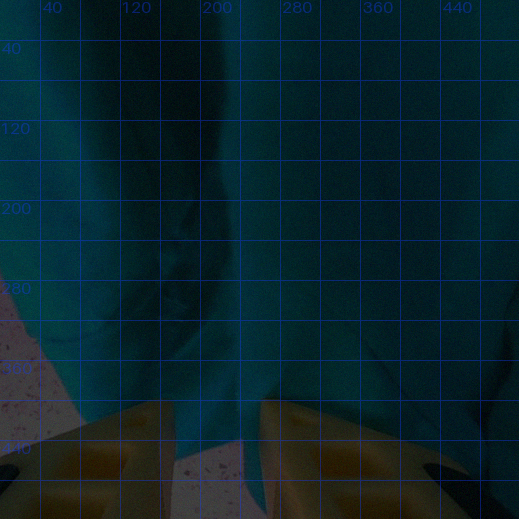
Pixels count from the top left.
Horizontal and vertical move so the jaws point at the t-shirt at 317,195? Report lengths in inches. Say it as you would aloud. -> One inch right, two inches up
